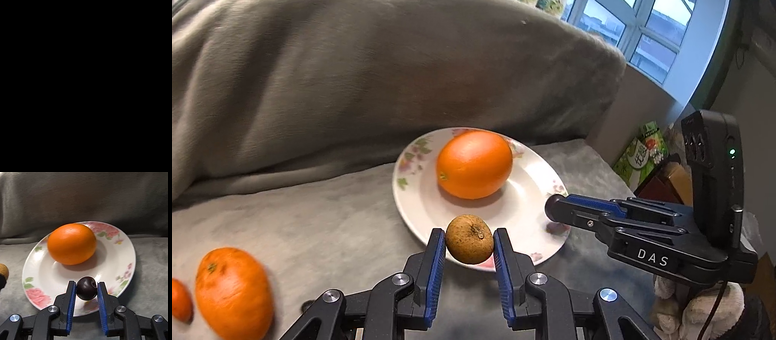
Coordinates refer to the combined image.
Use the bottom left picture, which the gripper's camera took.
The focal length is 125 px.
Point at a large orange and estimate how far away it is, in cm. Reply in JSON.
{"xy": [72, 246], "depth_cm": 16.8}
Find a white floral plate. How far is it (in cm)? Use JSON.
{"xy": [35, 272], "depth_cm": 19.9}
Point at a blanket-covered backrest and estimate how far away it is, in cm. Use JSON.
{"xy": [104, 187], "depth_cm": 17.4}
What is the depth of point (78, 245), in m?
0.168
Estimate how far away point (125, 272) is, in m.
0.153
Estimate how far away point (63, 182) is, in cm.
17.6
